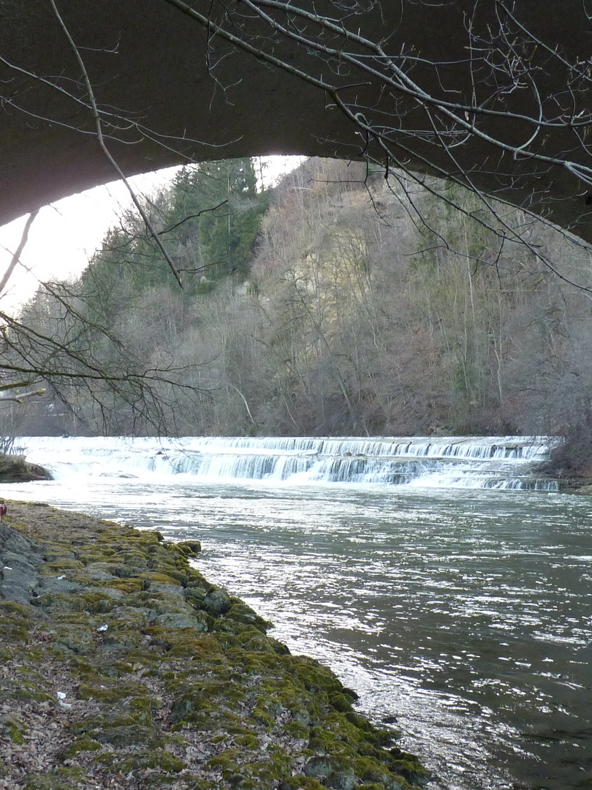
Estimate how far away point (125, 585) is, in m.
5.55
